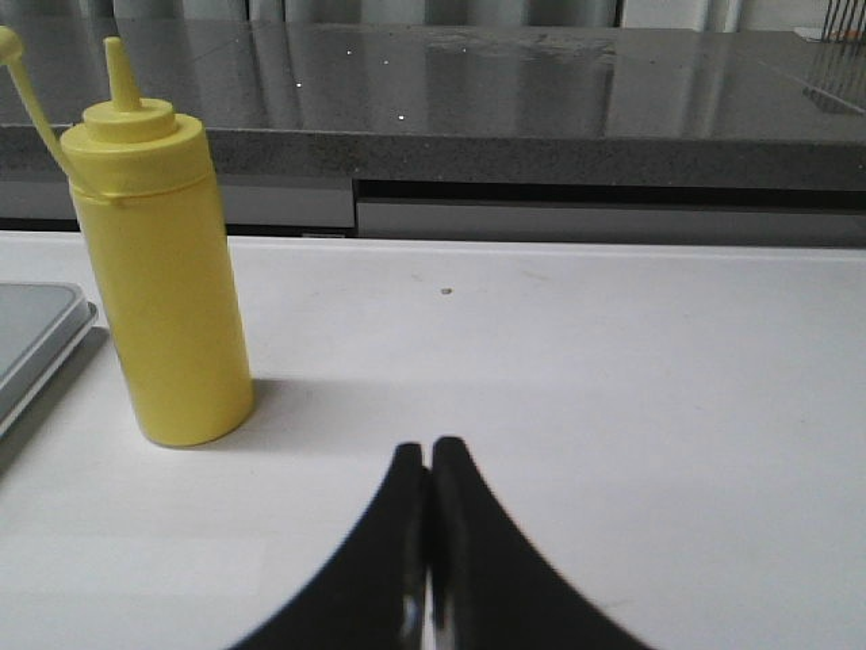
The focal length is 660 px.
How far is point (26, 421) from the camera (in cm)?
37.3
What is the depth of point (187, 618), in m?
0.27
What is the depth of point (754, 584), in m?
0.28
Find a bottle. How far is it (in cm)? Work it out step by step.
Location: (137, 163)
Opposite edges: (87, 240), (217, 191)
Apparent size = √((217 − 87)² + (240 − 191)²) = 139 px
Physical size ≈ 6.0 cm
Depth = focal length × physical size / apparent size = 660 × 6.0 / 139 = 28.5 cm
